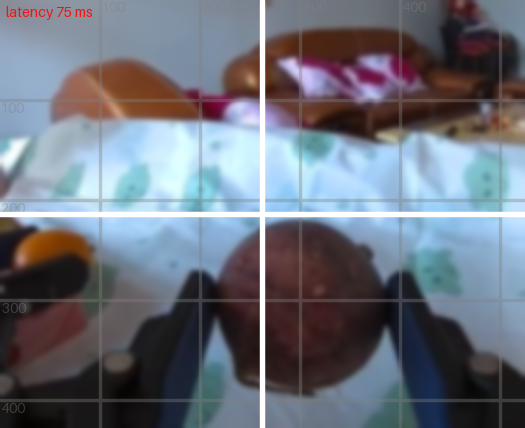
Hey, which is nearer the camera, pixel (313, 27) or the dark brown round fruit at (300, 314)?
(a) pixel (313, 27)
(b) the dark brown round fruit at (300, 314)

b

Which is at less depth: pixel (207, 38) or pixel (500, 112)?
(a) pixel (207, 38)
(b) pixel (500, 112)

b

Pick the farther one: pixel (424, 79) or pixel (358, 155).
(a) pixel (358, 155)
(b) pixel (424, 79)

b

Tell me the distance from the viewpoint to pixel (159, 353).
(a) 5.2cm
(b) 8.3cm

b

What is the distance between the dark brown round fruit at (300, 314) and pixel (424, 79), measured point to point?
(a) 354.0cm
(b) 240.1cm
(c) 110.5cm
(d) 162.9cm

a

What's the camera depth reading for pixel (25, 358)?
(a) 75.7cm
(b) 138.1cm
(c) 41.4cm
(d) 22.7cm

d

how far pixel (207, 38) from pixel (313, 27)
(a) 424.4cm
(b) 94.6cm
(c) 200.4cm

b

